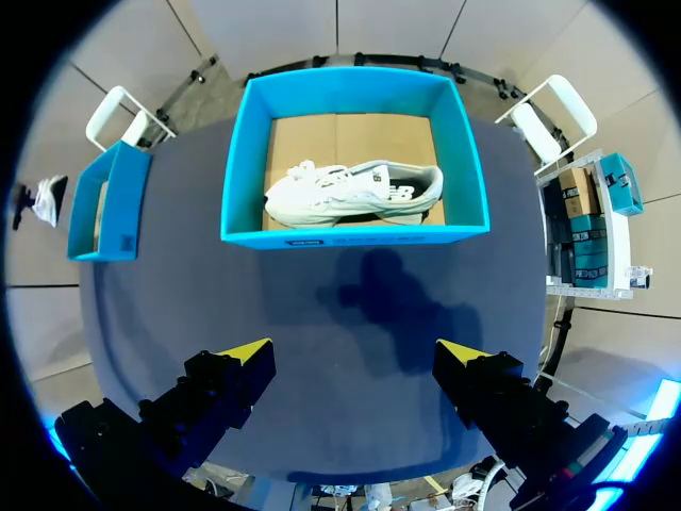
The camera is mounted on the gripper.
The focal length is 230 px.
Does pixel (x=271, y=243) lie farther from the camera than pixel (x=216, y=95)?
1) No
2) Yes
1
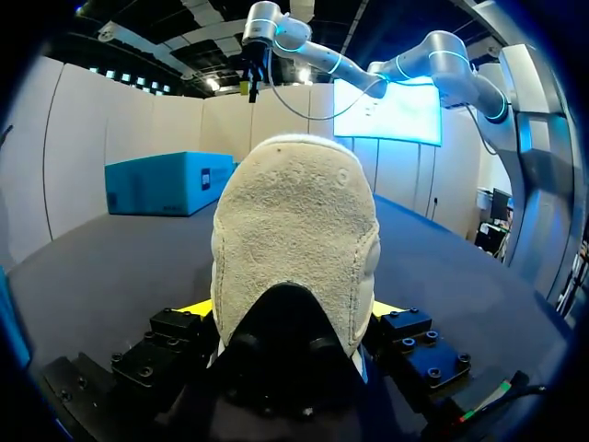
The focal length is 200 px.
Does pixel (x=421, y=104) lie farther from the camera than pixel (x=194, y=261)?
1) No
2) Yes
2
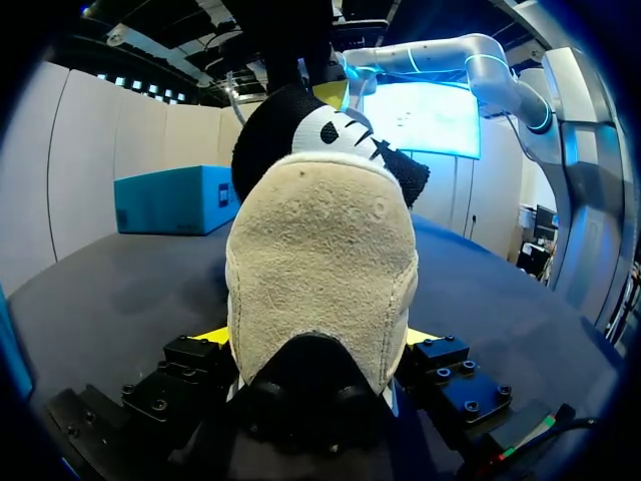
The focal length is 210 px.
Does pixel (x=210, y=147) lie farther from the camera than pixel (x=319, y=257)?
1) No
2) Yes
2
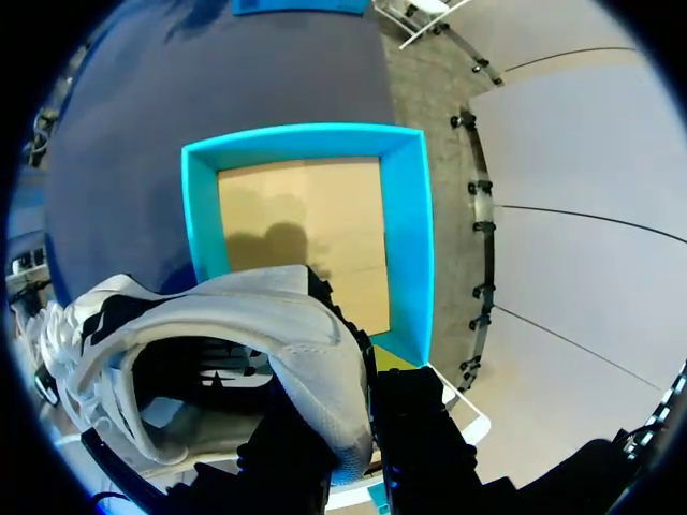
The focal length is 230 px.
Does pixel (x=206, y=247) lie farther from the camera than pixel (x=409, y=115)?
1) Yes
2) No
2
